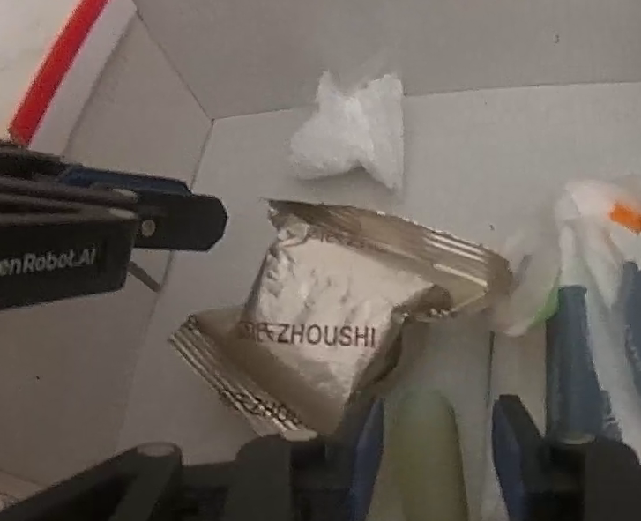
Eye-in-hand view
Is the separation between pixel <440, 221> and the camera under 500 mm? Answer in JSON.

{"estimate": true}

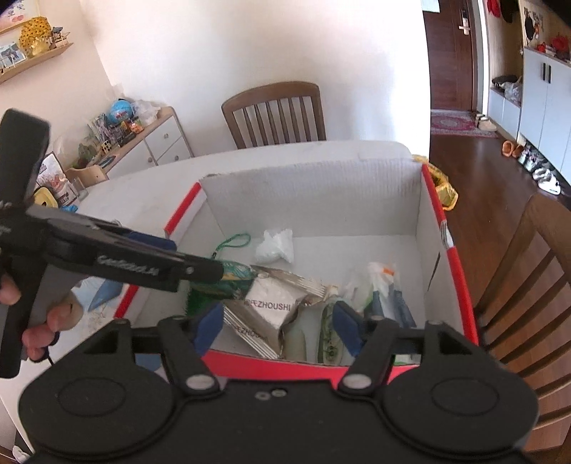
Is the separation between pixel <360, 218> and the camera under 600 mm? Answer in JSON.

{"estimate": true}

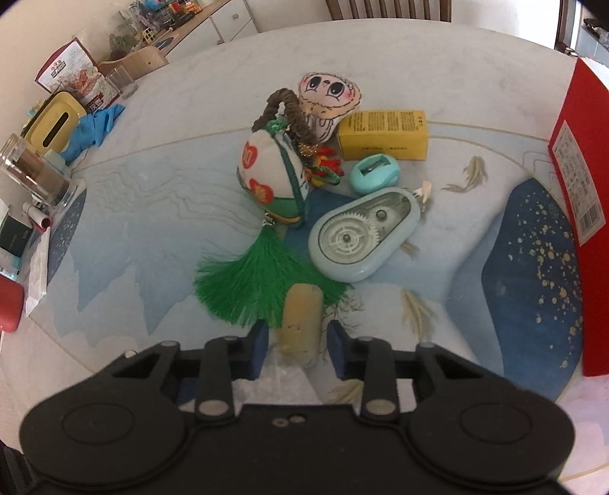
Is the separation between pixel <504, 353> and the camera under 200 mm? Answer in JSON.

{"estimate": true}

